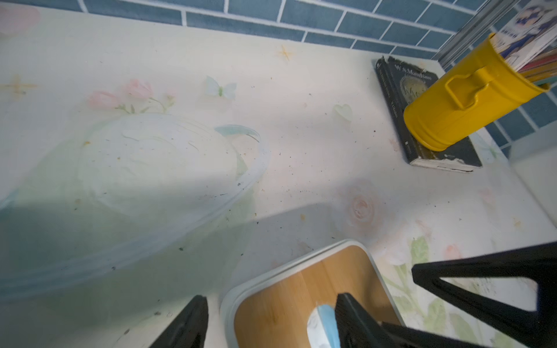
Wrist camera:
the tissue paper at (x=321, y=325) lateral side vs the fingertips: right
estimated depth of the tissue paper at (x=321, y=325) (mm): 128
Image vertical correction to aim the gripper at the tissue paper at (x=321, y=325): down
